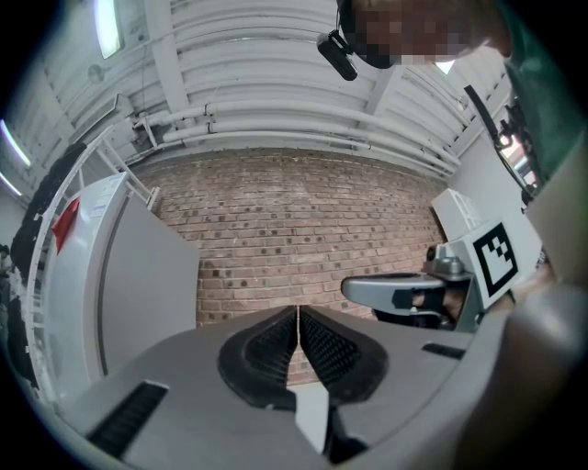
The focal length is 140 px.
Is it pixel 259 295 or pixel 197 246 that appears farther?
pixel 197 246

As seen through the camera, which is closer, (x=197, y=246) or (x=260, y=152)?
(x=197, y=246)

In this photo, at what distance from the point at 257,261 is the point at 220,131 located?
115.4cm

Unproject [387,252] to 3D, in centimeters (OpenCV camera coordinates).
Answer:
(66.2, 13.0, 89.4)

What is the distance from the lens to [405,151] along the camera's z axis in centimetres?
123.4

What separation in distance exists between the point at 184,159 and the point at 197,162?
0.203 metres

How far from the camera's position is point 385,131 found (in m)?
1.154

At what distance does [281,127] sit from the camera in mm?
1008

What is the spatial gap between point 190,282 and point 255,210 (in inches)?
22.77

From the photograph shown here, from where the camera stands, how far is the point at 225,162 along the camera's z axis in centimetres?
108.2

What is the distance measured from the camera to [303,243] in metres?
0.848

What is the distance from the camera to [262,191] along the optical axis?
97.9cm

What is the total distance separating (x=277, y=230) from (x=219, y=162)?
0.877 m

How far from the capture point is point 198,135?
0.916m

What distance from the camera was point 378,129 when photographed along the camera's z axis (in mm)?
1159

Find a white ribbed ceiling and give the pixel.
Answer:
(275,73)

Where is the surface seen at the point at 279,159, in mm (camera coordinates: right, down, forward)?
(-150, -694, 1162)

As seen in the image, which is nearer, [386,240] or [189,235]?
[189,235]
